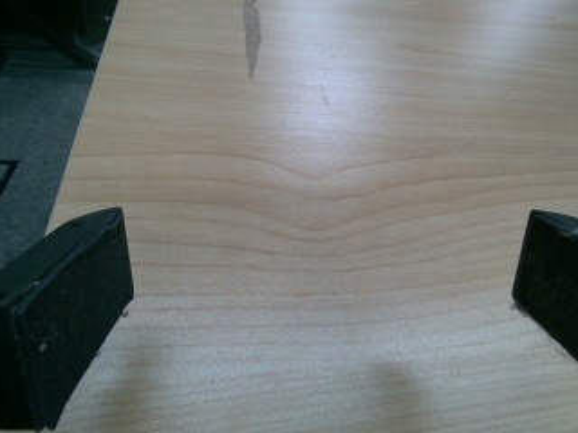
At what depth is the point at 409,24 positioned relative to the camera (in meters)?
0.250

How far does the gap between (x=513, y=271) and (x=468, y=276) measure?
0.019 m

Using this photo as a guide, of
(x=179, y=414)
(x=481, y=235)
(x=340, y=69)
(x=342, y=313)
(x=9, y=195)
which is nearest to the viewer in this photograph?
(x=179, y=414)

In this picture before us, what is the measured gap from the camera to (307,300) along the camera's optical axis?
124 mm

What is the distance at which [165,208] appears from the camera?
138 mm

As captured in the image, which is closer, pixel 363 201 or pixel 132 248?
pixel 132 248

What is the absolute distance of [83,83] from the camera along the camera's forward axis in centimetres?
136.3

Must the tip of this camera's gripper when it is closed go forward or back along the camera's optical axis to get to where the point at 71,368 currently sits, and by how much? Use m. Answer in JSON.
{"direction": "back", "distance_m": 0.044}

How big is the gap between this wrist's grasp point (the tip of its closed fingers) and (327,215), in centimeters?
3.5

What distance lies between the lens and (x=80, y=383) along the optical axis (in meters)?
0.101

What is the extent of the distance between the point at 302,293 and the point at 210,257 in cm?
3.2

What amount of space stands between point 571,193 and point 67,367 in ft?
0.645

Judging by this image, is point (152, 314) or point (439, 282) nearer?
point (152, 314)

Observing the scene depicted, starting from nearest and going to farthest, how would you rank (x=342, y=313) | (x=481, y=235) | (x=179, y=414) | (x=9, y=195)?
(x=179, y=414) < (x=342, y=313) < (x=481, y=235) < (x=9, y=195)

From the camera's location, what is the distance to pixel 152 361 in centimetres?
10.7

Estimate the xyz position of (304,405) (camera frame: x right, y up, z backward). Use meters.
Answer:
(0.004, -0.051, -0.105)

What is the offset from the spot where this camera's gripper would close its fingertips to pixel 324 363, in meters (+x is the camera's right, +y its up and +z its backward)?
(0.002, -0.040, -0.001)

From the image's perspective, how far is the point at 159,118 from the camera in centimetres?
16.5

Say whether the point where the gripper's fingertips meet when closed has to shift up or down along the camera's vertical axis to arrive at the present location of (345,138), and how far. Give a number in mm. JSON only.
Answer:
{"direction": "up", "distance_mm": 37}

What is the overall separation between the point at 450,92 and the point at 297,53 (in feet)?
0.276

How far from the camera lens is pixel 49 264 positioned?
6.4cm

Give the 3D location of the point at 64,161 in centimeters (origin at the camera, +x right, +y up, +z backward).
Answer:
(-66.1, 16.2, -113.3)

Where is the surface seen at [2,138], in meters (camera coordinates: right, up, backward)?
(-0.868, 0.238, -1.162)

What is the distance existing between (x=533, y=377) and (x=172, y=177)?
137mm

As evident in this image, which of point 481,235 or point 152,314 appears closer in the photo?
point 152,314

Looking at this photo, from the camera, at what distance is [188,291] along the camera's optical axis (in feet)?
0.395

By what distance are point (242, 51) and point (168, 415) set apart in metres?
0.173
